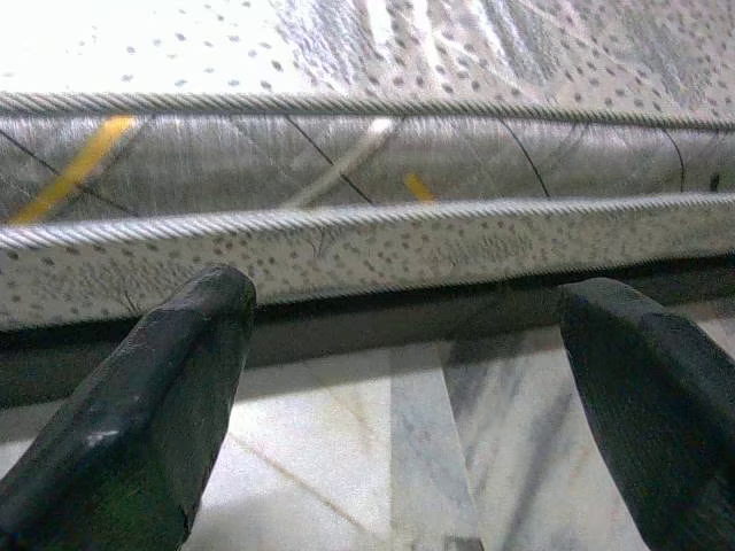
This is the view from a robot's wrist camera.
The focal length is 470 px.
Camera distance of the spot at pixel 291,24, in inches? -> 11.7 in
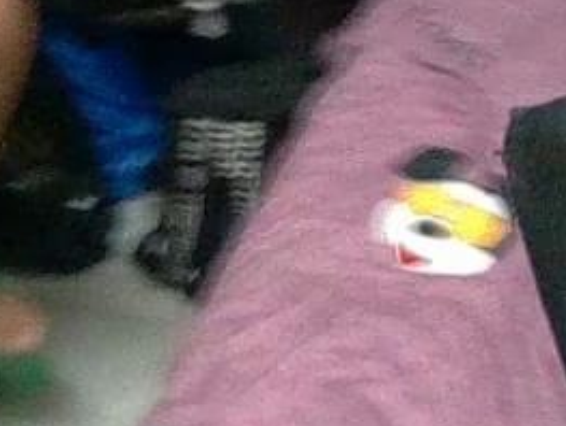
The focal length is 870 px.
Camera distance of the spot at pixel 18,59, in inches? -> 30.9 in
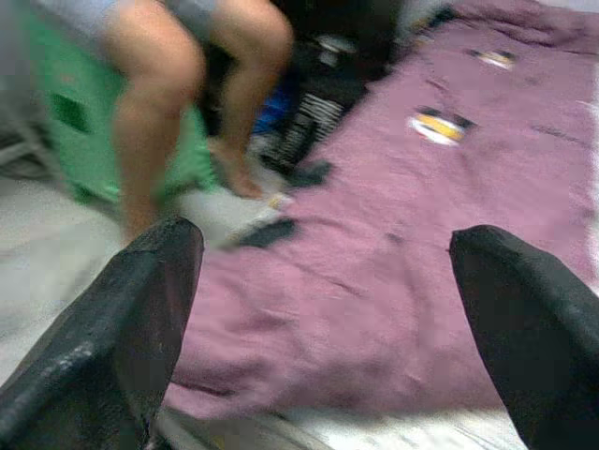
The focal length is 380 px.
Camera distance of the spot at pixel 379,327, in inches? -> 11.9 in
